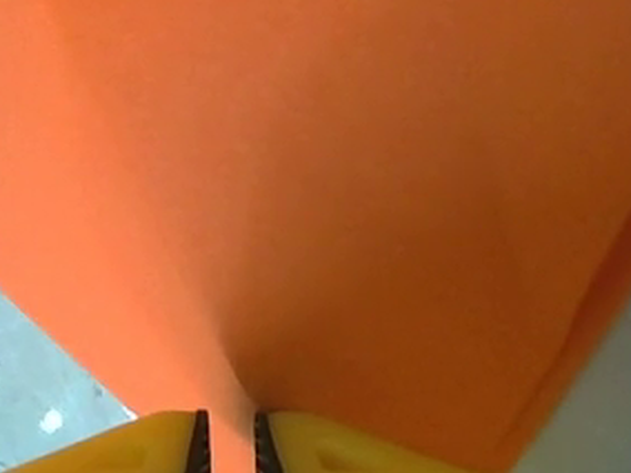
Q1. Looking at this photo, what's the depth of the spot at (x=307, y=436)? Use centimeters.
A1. It's roughly 8 centimeters from the lens.

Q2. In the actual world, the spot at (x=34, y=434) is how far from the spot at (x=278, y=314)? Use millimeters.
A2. It comes to 82 millimeters.

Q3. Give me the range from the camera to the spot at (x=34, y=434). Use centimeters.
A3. Depth: 15 centimeters.

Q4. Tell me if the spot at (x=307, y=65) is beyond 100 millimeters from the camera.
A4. Nope.

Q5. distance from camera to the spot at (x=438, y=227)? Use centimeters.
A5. Around 7 centimeters.

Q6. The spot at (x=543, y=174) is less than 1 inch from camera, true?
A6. Nope.

